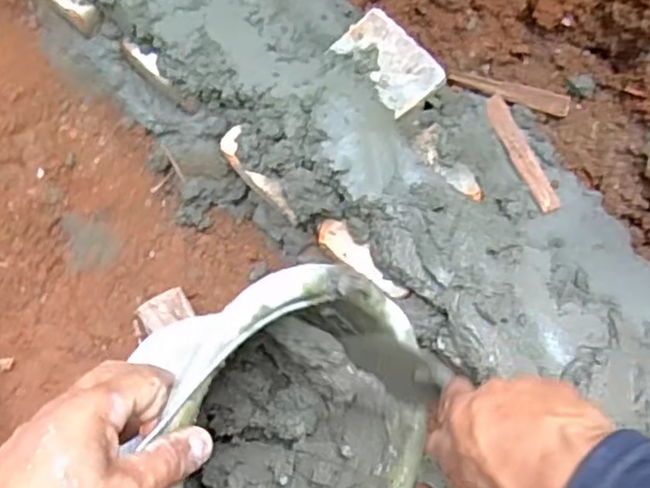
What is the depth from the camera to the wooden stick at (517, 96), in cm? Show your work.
Edges: (449, 73), (569, 109)
True size across the view: about 12.5 cm
Size in pixels = sqrt((569 - 449)^2 + (109 - 73)^2) = 125 px
Focal length: about 660 px
Depth = focal length * true size / size in pixels = 660 * 12.5 / 125 = 66.0 cm
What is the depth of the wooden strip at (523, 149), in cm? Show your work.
Edges: (489, 97), (553, 210)
True size across the view: about 12.6 cm
Size in pixels = sqrt((553 - 489)^2 + (210 - 97)^2) = 130 px
Depth = focal length * true size / size in pixels = 660 * 12.6 / 130 = 64.0 cm
